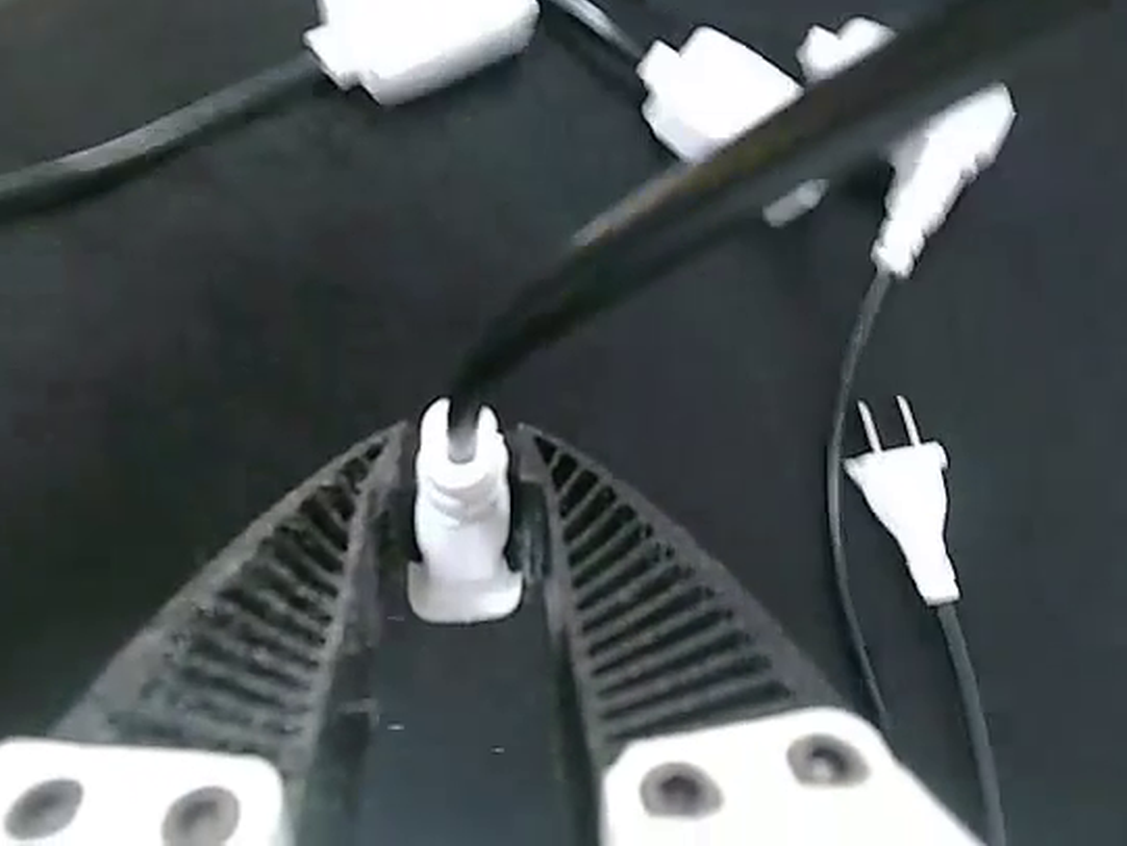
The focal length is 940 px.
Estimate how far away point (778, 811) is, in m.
0.07
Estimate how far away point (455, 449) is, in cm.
12.1
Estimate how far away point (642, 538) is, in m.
0.11
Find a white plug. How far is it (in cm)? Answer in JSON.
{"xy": [465, 542], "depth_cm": 12.5}
